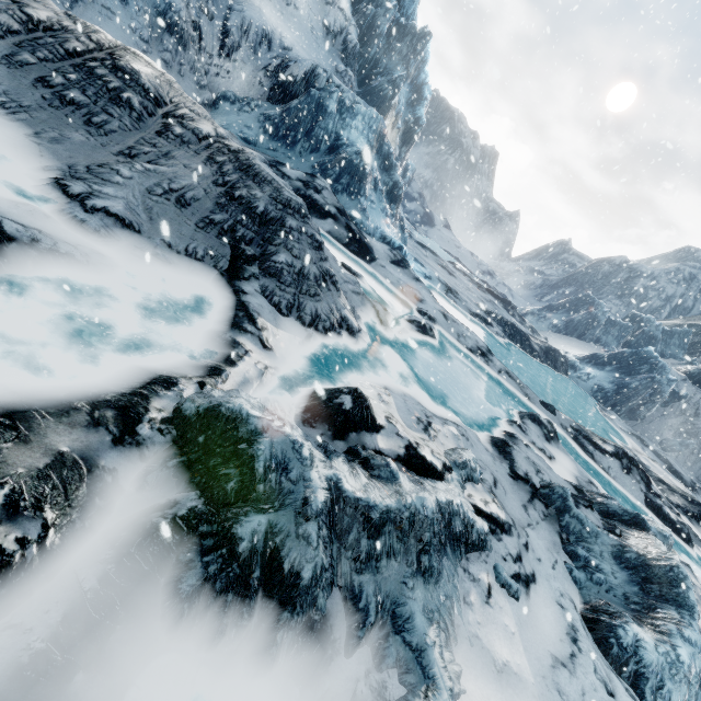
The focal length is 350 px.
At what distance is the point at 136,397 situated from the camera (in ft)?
10.5

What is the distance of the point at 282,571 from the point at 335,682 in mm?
917

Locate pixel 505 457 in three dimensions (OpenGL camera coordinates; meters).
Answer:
(3.28, -2.26, -7.43)

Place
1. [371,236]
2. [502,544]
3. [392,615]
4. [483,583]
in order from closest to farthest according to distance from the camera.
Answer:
1. [392,615]
2. [483,583]
3. [502,544]
4. [371,236]

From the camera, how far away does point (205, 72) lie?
1692 centimetres

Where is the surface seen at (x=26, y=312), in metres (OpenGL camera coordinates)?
(-3.28, 0.38, -3.55)

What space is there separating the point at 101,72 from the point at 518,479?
11.5 meters

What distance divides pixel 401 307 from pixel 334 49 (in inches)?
1044

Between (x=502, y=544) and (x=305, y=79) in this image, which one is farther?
(x=305, y=79)

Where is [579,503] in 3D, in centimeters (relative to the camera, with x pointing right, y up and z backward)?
(456, -304, -697)

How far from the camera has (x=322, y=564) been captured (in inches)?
116

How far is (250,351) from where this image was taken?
4.84 meters

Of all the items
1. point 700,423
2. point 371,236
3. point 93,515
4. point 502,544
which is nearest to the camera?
point 93,515

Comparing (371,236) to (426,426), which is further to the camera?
(371,236)

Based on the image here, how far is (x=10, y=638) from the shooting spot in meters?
1.92

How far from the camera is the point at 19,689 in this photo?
5.87 ft

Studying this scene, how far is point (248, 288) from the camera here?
236 inches

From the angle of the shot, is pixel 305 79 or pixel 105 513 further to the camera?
pixel 305 79

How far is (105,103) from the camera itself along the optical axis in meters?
6.71

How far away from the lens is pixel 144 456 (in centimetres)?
297

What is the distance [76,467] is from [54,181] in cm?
470

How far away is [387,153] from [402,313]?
14577 mm

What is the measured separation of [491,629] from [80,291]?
6034 mm
